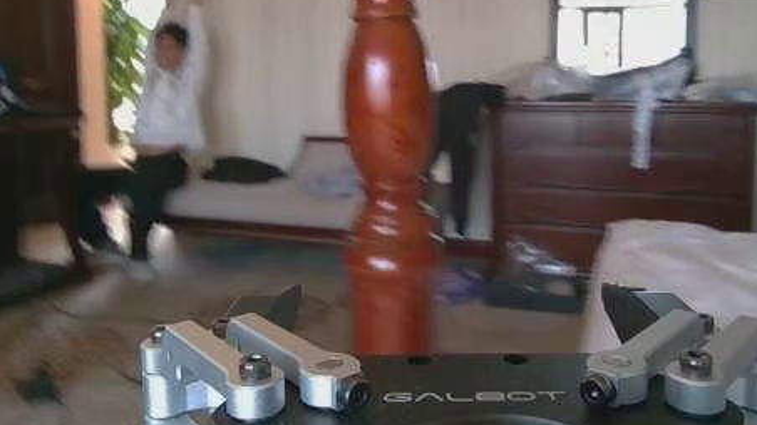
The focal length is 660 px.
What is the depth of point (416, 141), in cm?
55.2
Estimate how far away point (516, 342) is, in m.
2.510
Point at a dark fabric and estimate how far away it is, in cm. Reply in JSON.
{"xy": [231, 169], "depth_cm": 383.0}
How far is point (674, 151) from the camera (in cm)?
291.1
